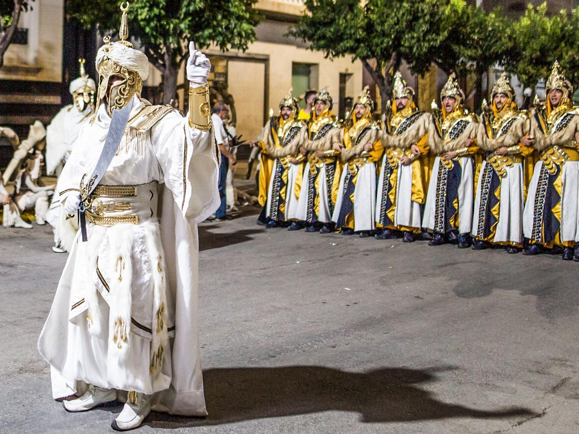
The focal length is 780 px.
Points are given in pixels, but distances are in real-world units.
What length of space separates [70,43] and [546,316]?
40.6 feet

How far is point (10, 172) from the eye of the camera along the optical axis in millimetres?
11188

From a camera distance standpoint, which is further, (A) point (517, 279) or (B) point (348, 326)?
(A) point (517, 279)

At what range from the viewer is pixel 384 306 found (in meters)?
6.84

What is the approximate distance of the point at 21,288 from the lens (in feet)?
24.0

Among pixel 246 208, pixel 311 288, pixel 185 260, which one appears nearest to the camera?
pixel 185 260

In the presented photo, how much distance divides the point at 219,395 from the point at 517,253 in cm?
583

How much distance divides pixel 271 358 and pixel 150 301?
147cm

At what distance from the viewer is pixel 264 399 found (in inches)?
179

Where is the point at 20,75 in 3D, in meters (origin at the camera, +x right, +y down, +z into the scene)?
(-5.10, -2.69, 14.83)

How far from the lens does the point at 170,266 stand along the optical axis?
4.27 m

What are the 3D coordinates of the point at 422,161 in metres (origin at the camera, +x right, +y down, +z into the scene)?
(1.76, -0.74, 10.35)

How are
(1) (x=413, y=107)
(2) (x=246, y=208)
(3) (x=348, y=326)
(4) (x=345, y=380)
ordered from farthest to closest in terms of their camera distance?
(2) (x=246, y=208) → (1) (x=413, y=107) → (3) (x=348, y=326) → (4) (x=345, y=380)

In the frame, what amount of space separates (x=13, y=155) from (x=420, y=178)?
588 centimetres

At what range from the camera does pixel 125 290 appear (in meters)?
4.00

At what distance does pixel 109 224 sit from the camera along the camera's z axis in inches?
164

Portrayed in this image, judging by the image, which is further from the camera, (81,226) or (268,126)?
(268,126)

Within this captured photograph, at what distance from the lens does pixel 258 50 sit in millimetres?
22563

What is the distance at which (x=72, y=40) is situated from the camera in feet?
52.7

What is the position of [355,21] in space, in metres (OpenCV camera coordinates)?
(1.32, -3.91, 15.62)

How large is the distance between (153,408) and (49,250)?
18.3 feet

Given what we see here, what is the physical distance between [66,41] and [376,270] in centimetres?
1017

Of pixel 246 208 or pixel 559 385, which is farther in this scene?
pixel 246 208
